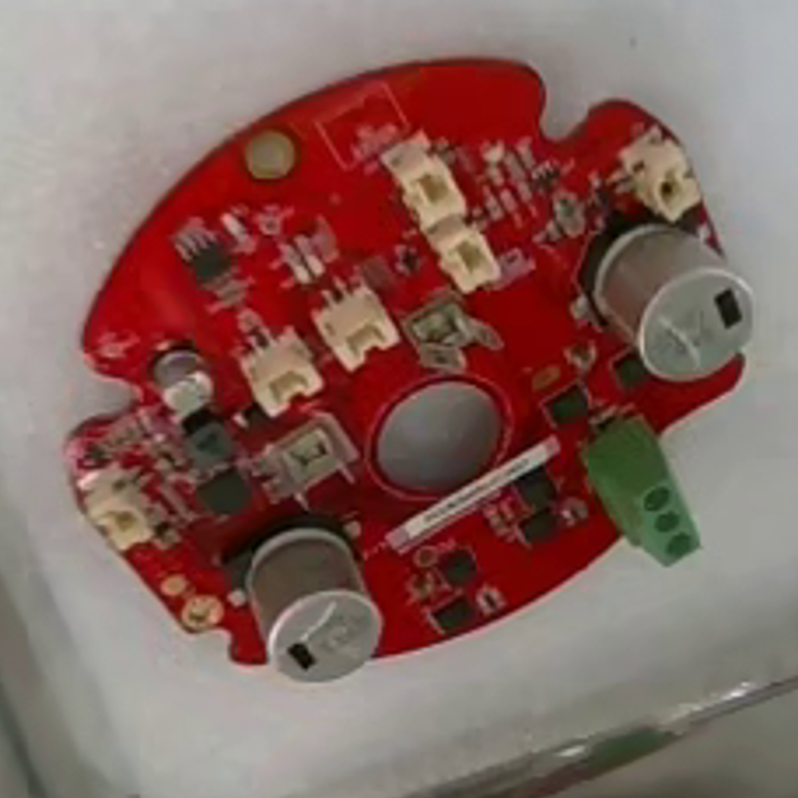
Q: From this photo, how wide is the circuit board?
(A) 0.8 inches
(B) 3.4 inches
(C) 6.9 inches
(D) 1.7 inches
A: (B)
